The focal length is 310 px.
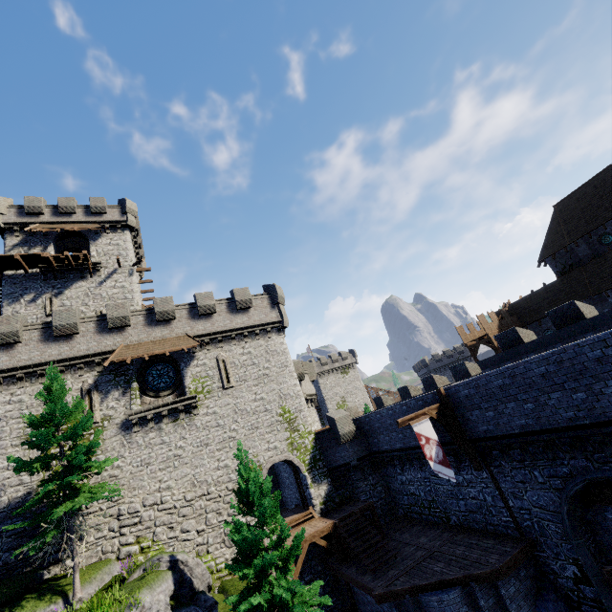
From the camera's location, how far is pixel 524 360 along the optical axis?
12211mm

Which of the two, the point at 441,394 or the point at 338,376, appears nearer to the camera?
the point at 441,394

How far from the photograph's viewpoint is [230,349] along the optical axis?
24.0 meters

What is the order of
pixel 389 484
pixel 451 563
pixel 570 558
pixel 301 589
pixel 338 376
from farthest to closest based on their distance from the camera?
pixel 338 376 → pixel 389 484 → pixel 451 563 → pixel 570 558 → pixel 301 589

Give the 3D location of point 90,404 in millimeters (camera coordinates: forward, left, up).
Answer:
(19219, 13543, -6156)

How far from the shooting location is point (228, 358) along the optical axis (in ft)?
77.3

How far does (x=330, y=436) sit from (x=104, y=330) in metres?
17.8

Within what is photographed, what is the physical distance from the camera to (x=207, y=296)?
24.4m

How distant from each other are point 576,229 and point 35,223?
178 feet

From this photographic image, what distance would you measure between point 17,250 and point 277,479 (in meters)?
31.0

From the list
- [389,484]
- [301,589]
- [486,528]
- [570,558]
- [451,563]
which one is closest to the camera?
[301,589]

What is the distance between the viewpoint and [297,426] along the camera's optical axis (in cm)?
2297

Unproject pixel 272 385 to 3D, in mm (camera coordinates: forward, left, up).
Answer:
(23750, 2635, -6197)

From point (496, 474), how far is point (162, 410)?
19308 mm

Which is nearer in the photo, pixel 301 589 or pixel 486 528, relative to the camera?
pixel 301 589

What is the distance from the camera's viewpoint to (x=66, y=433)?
1555cm

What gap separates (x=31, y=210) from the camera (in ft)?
93.1

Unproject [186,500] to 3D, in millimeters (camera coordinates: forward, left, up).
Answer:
(18312, 7125, -11646)

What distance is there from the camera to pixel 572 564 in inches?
479

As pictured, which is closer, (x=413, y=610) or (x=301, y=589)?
(x=301, y=589)

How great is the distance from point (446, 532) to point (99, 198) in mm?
39710

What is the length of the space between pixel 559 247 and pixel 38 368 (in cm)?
4810

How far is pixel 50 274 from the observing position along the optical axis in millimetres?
27125
